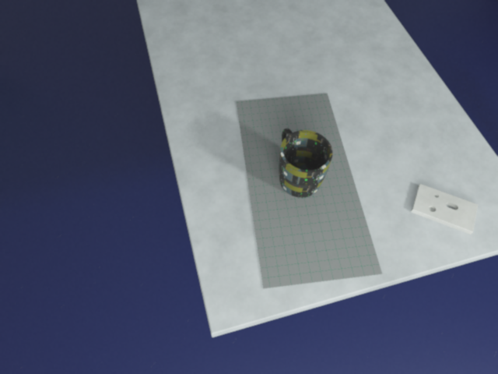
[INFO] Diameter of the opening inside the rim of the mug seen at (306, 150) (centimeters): 9 cm
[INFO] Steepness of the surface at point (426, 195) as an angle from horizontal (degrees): 0°
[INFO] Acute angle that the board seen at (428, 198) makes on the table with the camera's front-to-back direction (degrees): 66°
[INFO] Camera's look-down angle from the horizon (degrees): 59°
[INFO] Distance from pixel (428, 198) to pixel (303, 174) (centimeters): 27 cm
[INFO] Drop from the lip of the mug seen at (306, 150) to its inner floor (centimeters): 10 cm
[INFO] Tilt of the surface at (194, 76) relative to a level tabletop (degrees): 0°
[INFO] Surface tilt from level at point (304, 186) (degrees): 87°
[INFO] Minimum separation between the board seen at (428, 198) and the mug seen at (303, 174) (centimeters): 18 cm
